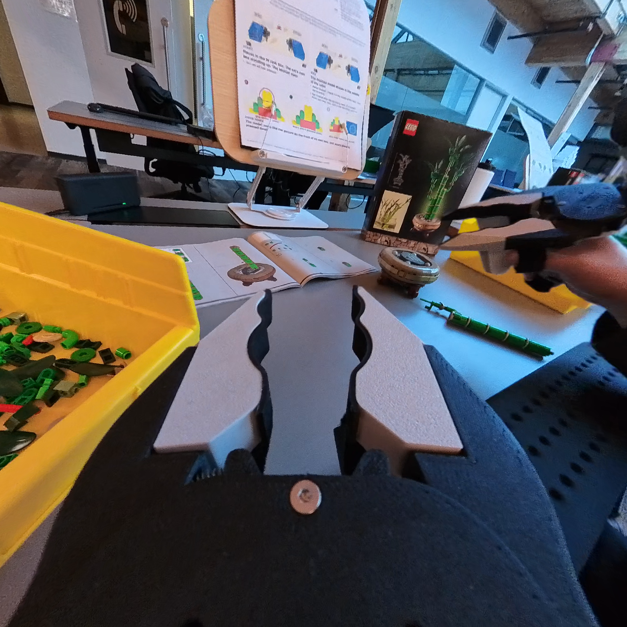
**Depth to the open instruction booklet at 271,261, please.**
437 millimeters

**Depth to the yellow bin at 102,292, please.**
208 millimeters

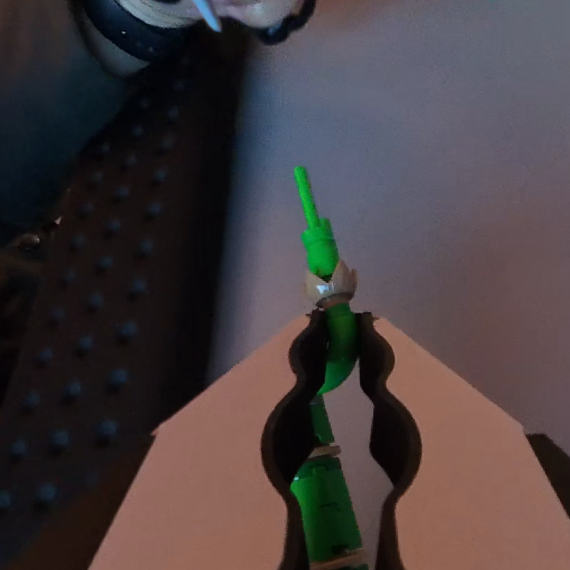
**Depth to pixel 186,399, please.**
225 millimeters

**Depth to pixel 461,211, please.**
225 millimeters

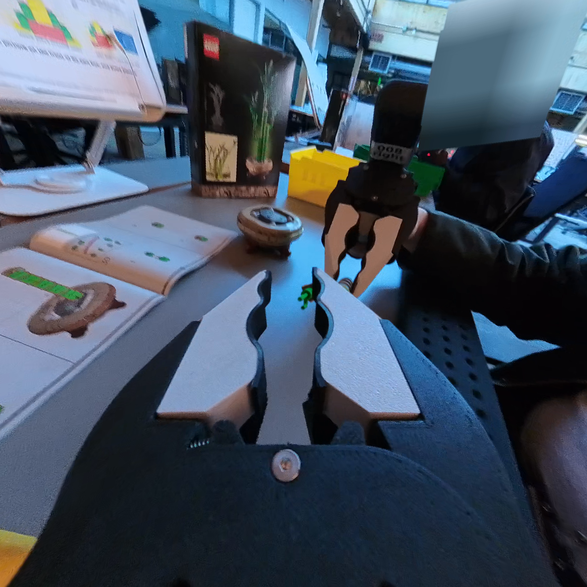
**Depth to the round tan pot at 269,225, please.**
351 millimeters

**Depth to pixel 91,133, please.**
1869 millimeters

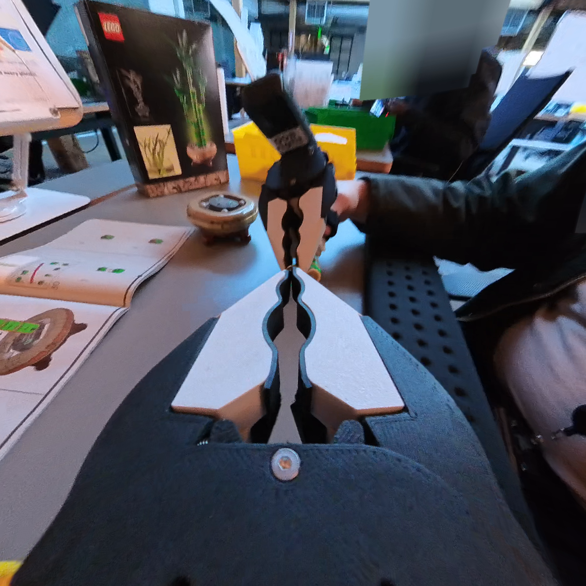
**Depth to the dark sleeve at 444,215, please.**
350 millimeters

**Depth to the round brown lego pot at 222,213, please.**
343 millimeters

